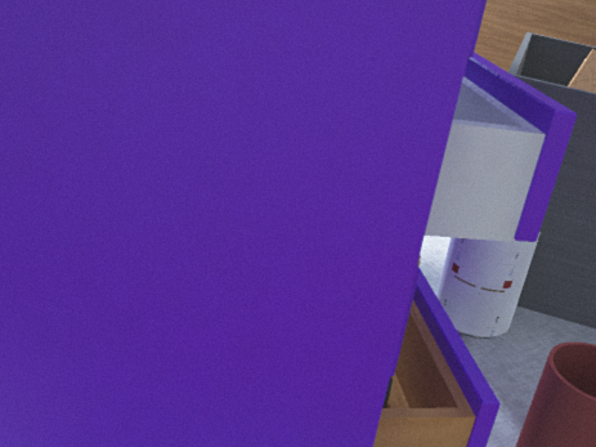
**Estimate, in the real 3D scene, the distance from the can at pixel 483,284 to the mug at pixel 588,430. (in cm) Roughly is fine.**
About 19 centimetres apart.

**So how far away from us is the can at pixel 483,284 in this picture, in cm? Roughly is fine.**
About 57 centimetres from the camera.

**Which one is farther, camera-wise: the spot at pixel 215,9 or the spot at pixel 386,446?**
The spot at pixel 386,446 is deeper.

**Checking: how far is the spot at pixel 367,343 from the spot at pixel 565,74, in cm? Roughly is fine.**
Straight line: 73 centimetres.

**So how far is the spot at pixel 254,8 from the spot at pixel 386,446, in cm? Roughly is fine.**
The distance is about 26 centimetres.

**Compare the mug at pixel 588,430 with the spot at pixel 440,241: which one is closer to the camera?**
That would be the mug at pixel 588,430.

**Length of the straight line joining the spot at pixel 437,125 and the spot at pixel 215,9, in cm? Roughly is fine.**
roughly 10 centimetres

